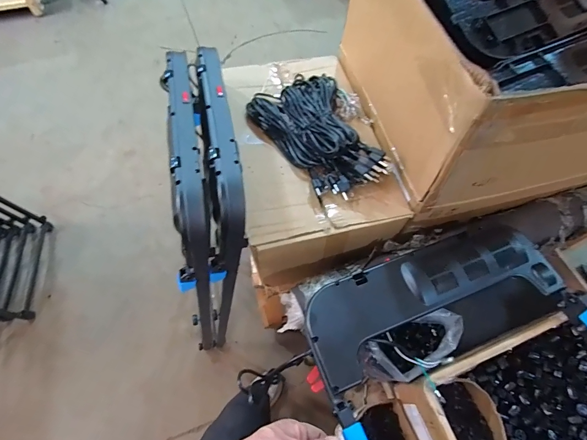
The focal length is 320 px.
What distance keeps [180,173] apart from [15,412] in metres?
1.571

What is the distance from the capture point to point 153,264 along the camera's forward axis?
4.974 feet

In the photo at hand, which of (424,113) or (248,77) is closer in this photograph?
(424,113)

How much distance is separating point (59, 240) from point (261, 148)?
1451 millimetres

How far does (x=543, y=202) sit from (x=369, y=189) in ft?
1.369

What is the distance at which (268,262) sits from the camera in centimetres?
68.0

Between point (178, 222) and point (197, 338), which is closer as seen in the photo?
point (178, 222)

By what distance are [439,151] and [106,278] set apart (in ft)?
5.166

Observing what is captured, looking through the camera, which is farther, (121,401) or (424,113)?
(121,401)

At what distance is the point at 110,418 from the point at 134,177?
3.967ft

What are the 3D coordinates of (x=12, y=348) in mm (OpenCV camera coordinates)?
(-1219, 560, 1392)

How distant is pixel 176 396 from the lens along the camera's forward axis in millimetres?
1351

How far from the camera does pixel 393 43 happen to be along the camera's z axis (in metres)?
0.655

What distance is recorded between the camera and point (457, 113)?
47.9cm

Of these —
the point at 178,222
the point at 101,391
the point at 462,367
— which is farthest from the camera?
the point at 101,391

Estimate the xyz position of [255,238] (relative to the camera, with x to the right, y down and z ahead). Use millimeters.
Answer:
(-74, 37, 624)

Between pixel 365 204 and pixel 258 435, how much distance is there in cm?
45.6

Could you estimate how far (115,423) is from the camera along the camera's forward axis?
1.267 m

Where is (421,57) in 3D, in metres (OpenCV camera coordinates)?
(0.225, -0.285, 0.563)

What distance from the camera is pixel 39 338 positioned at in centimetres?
142.0

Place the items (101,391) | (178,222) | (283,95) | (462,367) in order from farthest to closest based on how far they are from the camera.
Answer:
1. (101,391)
2. (283,95)
3. (462,367)
4. (178,222)

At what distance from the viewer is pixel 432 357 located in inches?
23.24

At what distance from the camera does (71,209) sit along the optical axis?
66.56 inches
